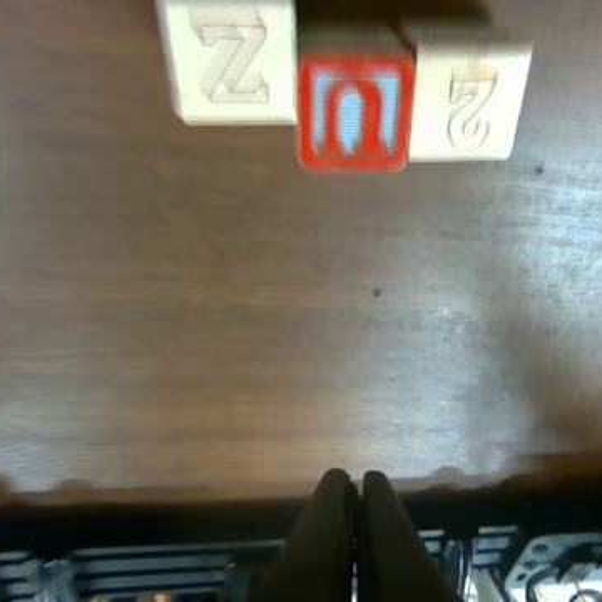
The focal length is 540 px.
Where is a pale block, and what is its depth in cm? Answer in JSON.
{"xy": [229, 39], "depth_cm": 12.6}
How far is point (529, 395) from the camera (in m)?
0.27
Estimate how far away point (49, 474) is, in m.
0.27
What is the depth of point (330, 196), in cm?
18.9
